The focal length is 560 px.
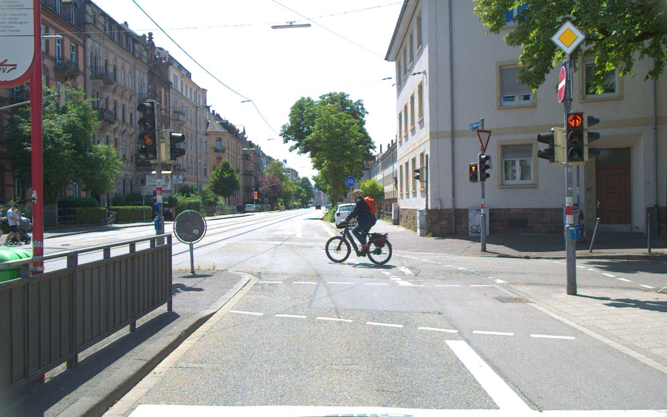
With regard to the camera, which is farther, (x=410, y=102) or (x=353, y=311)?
(x=410, y=102)

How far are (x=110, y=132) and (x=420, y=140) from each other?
131ft

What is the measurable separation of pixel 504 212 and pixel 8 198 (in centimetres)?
3293

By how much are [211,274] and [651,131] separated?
54.6 ft

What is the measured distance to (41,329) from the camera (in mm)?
4256

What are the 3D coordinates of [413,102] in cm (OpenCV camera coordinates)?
(381, -499, 2863)

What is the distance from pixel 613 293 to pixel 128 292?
7.94 metres

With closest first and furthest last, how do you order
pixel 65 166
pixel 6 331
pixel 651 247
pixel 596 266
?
pixel 6 331 → pixel 596 266 → pixel 651 247 → pixel 65 166

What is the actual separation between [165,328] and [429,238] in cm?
1690

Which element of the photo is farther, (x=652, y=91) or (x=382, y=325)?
(x=652, y=91)

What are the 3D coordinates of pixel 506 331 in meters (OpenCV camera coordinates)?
(2.12, 1.52, 7.10)

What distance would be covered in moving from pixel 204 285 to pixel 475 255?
394 inches

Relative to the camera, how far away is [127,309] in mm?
5958

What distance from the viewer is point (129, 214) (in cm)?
4540

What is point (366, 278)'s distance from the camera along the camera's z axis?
38.5 ft

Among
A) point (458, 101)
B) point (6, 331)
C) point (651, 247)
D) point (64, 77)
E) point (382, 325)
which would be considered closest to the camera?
point (6, 331)

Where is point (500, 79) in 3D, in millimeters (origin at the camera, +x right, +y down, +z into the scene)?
(6441, -4789, 22381)

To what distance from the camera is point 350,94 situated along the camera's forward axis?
6352 cm

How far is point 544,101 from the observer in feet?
70.9

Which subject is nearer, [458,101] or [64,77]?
[458,101]

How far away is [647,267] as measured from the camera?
12.8 m

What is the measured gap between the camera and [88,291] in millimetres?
5097

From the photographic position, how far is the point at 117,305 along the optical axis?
5745 millimetres
